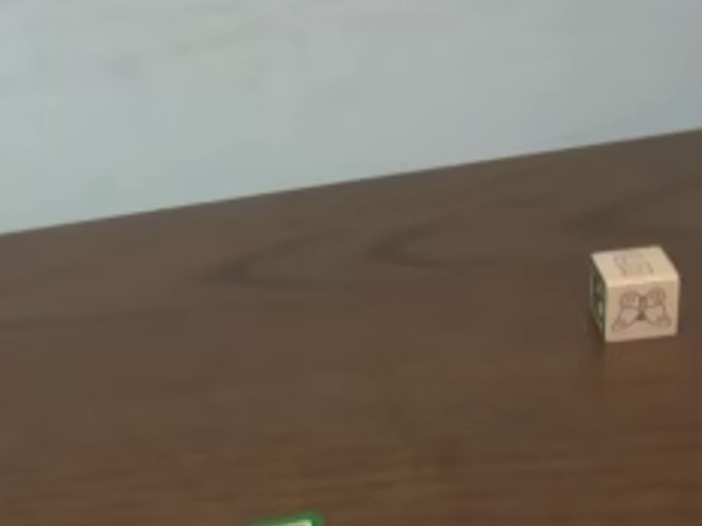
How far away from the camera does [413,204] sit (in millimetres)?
588

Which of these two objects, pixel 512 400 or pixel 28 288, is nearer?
pixel 512 400

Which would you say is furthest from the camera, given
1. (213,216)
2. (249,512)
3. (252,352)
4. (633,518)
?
(213,216)

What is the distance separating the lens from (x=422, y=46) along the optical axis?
634 mm

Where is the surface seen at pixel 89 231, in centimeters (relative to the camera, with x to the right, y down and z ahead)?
(-16.5, -2.0, 61.0)

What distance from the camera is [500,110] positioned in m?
0.655

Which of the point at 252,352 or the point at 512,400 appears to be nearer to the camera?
the point at 512,400

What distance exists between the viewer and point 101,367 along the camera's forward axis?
466 mm

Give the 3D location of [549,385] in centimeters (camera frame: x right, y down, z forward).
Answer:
(8.1, 5.1, 41.4)

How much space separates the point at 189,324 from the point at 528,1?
0.302 m

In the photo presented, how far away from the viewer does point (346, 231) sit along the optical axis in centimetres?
56.6

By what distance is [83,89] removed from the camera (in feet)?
2.065

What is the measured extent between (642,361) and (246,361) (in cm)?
17.5

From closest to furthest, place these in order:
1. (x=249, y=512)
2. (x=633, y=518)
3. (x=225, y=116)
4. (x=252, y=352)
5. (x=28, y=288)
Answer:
1. (x=633, y=518)
2. (x=249, y=512)
3. (x=252, y=352)
4. (x=28, y=288)
5. (x=225, y=116)

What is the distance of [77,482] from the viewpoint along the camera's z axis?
0.391 metres

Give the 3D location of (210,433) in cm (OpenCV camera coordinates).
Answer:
(-6.0, 7.3, 41.1)

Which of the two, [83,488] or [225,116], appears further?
[225,116]

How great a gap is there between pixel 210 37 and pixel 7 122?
0.478 feet

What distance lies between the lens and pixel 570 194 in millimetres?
575

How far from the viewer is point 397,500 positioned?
1.190 ft

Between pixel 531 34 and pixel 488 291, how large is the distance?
22.0cm

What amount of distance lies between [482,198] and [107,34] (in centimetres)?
25.4

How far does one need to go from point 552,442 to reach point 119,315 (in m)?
0.240
